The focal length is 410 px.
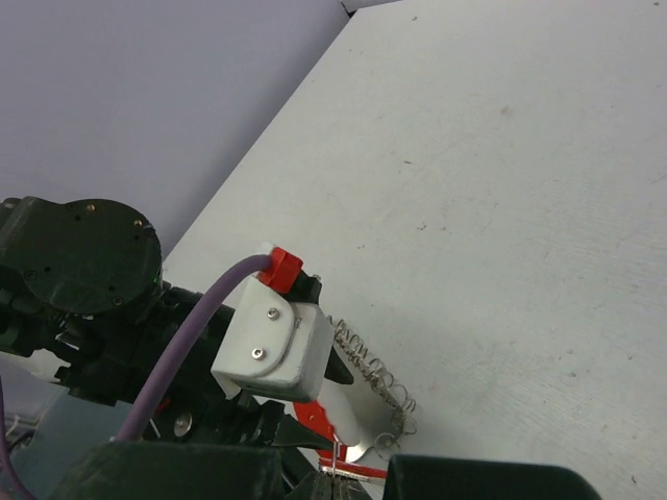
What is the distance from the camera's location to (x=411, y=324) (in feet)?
1.254

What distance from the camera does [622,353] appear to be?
0.907 ft

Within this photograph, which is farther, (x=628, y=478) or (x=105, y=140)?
(x=105, y=140)

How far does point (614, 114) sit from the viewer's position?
355 mm

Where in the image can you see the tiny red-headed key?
(355,471)

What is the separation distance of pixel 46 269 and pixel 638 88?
452 mm

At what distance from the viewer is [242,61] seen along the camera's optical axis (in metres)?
0.776

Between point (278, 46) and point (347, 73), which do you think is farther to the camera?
point (278, 46)

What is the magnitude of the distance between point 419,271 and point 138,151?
56.2cm

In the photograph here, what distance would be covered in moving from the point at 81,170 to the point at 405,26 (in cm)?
56.3

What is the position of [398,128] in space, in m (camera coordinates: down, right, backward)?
(-0.151, 0.084, -0.514)

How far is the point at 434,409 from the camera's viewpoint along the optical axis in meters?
0.334

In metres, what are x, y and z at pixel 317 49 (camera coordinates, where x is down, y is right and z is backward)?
(-0.416, -0.029, -0.852)

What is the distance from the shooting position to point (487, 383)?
0.319 m

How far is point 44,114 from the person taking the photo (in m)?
0.618

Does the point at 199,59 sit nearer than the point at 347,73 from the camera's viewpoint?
No

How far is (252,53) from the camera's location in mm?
783

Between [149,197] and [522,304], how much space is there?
2.156ft

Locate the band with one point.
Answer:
(313,415)
